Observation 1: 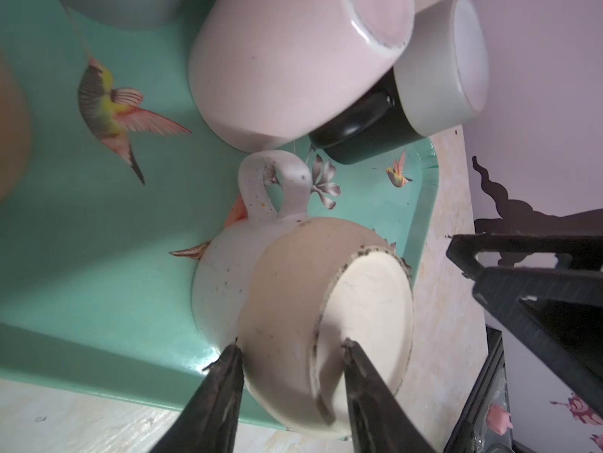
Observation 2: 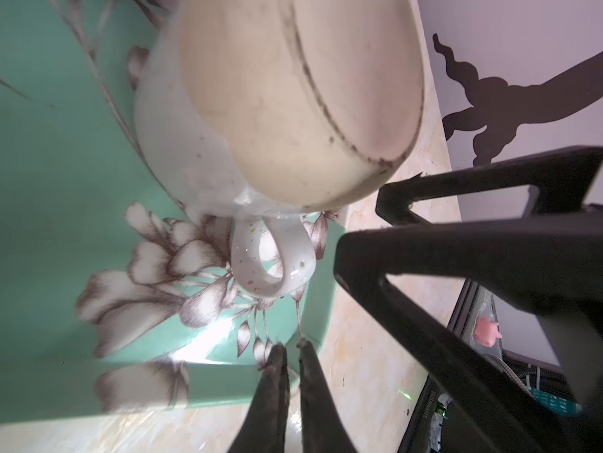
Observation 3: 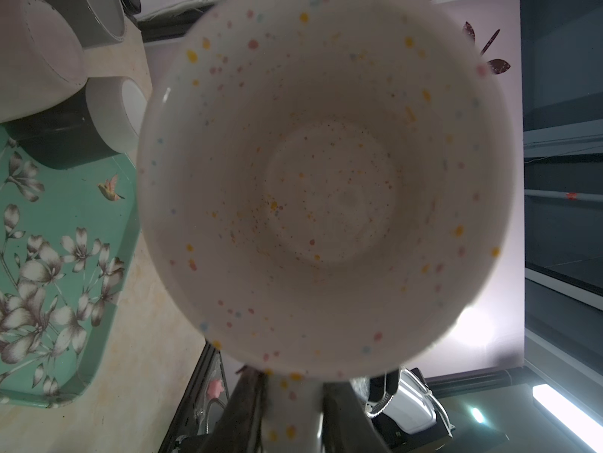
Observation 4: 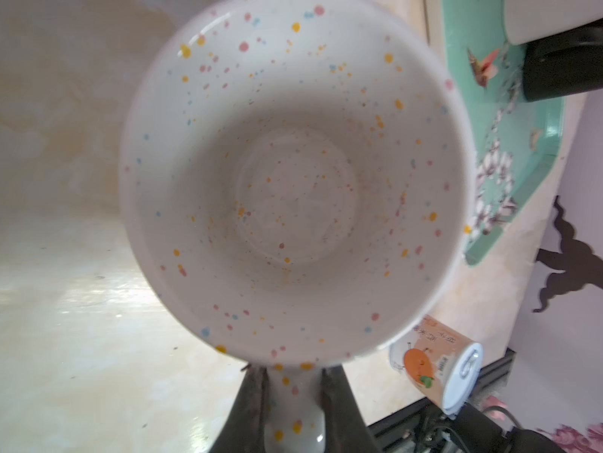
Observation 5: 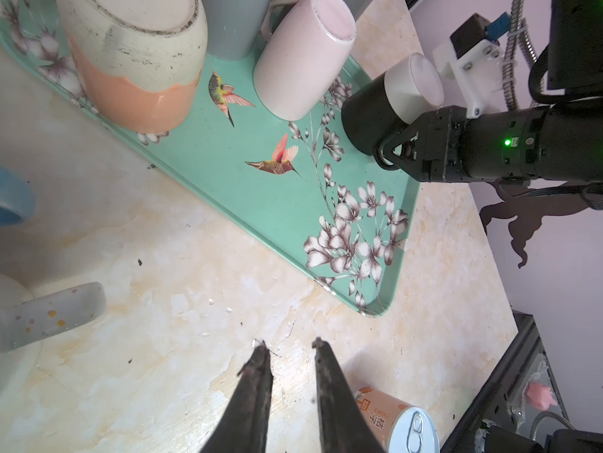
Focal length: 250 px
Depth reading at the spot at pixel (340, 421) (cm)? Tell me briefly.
6.4 centimetres from the camera.

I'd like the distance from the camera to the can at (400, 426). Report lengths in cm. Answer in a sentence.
The can at (400, 426) sits about 24.5 centimetres away.

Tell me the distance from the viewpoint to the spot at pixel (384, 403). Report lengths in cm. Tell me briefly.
26.8 centimetres, roughly.

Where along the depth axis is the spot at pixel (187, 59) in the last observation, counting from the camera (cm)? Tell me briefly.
Roughly 16.3 centimetres from the viewpoint.

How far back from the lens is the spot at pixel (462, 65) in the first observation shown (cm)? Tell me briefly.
Around 14.2 centimetres.

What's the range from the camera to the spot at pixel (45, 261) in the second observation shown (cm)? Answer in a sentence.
The camera is 9.2 centimetres from the spot at pixel (45, 261) in the second observation shown.

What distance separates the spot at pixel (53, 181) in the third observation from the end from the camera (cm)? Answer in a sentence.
That's 26.5 centimetres.

